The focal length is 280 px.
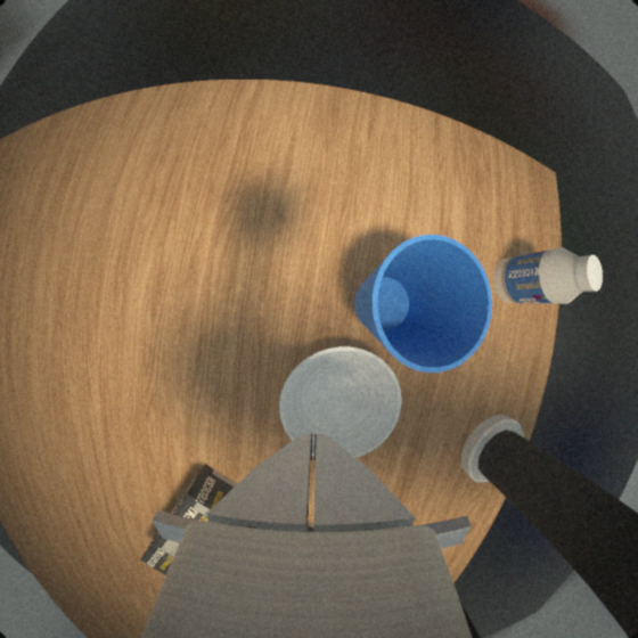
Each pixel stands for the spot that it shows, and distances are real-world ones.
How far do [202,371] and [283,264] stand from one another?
0.132 m

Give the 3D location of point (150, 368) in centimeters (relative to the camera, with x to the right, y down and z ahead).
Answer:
(-17.6, 5.2, 25.1)

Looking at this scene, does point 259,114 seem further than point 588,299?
No

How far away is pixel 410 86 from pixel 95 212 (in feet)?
5.521

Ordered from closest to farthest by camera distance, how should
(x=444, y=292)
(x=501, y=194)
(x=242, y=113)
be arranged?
(x=444, y=292) → (x=242, y=113) → (x=501, y=194)

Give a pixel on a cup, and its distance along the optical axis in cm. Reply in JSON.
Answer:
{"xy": [427, 303], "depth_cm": 22.5}

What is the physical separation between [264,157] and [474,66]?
2.147 m

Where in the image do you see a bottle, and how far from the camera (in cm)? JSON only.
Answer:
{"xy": [546, 277], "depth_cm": 18.6}

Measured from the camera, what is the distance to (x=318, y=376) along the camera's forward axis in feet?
0.845

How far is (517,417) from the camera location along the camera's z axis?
28.1 cm

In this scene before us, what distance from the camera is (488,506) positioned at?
0.946 ft

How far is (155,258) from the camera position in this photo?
245 mm

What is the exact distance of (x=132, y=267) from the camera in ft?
0.801

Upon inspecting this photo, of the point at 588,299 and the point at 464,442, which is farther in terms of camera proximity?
the point at 588,299

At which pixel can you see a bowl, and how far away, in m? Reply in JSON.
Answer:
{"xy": [342, 399], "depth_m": 0.260}

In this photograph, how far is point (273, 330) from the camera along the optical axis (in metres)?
0.257

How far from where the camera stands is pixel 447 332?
0.187 m

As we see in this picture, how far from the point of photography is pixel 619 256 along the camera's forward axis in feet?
4.216

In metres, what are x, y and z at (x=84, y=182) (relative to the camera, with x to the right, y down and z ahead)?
(-0.296, -0.172, 0.232)

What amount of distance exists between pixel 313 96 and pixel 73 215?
12.85 inches
